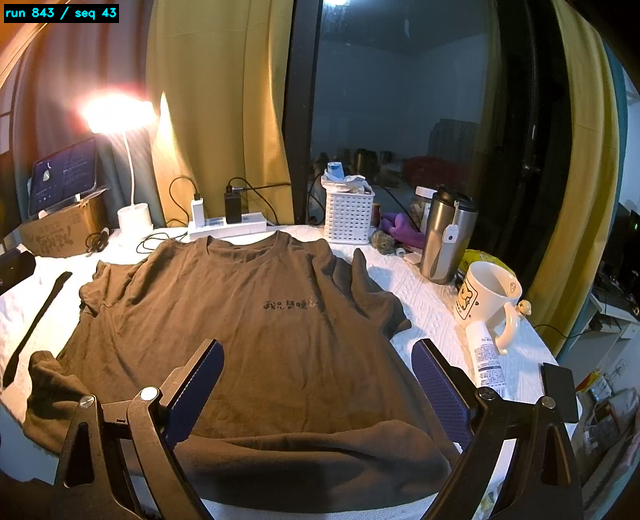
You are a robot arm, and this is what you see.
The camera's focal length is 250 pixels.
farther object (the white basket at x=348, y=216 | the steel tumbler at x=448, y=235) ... The white basket
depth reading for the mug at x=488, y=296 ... 278mm
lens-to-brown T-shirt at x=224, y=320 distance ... 320mm
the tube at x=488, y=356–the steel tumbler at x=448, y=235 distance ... 194mm
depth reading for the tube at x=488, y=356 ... 248mm
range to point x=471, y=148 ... 744mm
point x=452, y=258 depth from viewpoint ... 374mm
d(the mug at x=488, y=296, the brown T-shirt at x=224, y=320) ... 365mm
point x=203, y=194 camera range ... 529mm
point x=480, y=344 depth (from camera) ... 263mm
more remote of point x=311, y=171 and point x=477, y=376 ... Point x=311, y=171
